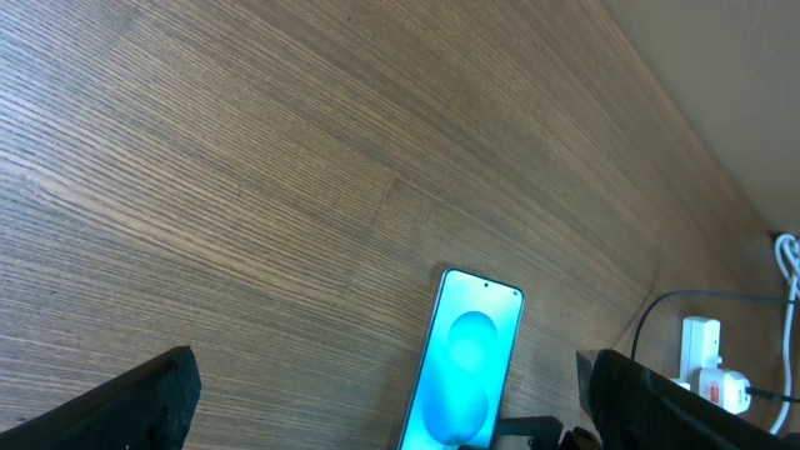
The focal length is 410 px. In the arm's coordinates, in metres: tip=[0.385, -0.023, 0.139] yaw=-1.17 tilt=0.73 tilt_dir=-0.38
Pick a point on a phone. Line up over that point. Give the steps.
Phone: pixel (456, 395)
Spot straight below the gripper: (250, 293)
Error right in the image ≈ 0.143 m
Error up in the image ≈ -0.082 m
Image right, in the arm's axes = (cos(yaw), sin(yaw)) = (cos(-1.17), sin(-1.17)) = (0.390, -0.921)
Image up, in the arm's axes = (-sin(yaw), cos(yaw)) = (0.921, 0.390)
Move = error right · image right + error up · image up = 0.143 · (0.390, -0.921) + (-0.082) · (0.921, 0.390) = (-0.020, -0.164) m
New position = tip + move = (0.385, -0.023) + (-0.020, -0.164) = (0.365, -0.187) m
Length of the move = √((-0.020)² + (-0.164)²) = 0.165 m
Lined up before moving (within 0.02 m)? 0.165 ≥ 0.02, so no
